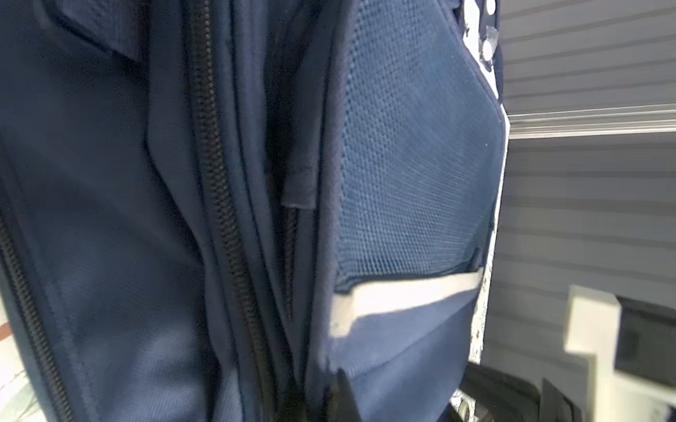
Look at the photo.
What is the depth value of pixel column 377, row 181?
about 10.6 centimeters
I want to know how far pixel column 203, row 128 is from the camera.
about 8.7 centimeters
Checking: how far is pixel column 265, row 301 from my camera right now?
about 9.7 centimeters
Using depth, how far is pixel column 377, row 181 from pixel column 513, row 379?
about 19.7 centimeters
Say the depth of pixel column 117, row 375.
about 11.7 centimeters
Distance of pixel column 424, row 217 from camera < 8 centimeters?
nope
